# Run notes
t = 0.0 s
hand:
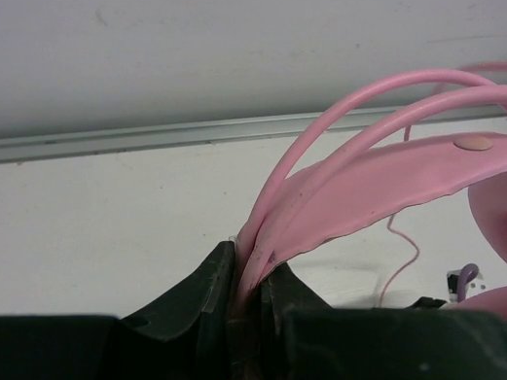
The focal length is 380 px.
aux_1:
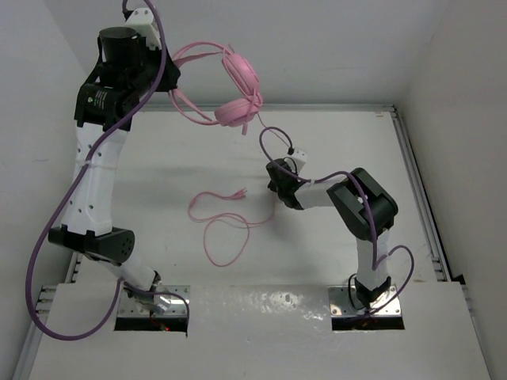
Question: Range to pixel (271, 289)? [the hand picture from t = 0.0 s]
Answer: Roughly 9.3 centimetres

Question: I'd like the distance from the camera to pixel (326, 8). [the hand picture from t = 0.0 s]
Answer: Roughly 55.2 centimetres

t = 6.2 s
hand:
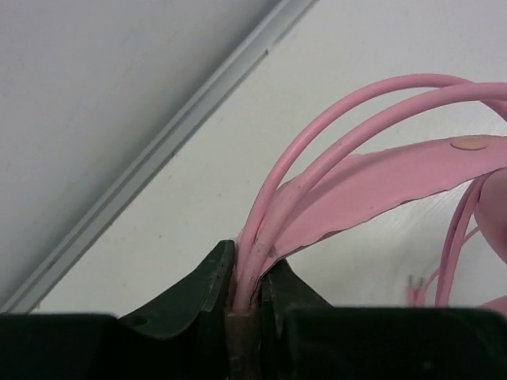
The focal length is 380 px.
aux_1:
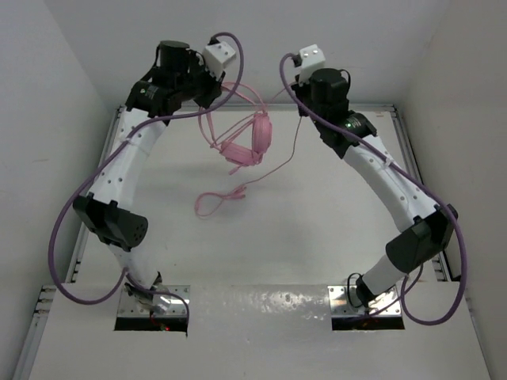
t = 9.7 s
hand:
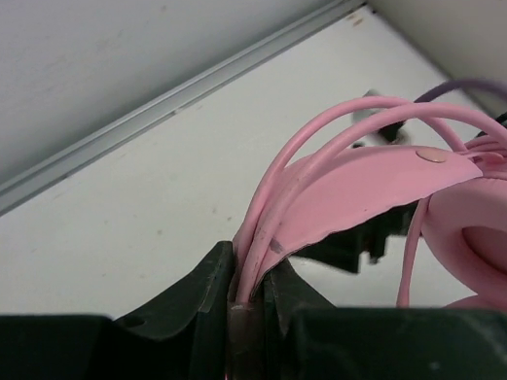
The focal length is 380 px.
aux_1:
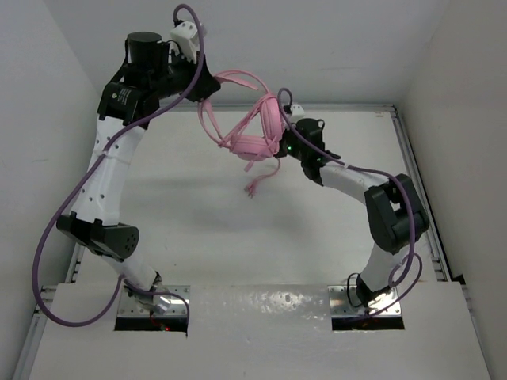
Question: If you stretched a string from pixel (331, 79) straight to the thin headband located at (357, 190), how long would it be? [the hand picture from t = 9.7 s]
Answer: Roughly 66.0 centimetres

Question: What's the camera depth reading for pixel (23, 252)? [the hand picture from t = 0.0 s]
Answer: Roughly 56.8 centimetres

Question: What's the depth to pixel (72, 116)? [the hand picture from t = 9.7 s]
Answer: Roughly 61.8 centimetres

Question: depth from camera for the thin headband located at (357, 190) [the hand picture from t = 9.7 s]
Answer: Roughly 12.6 centimetres

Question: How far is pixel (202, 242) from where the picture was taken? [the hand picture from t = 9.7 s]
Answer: Roughly 58.2 centimetres

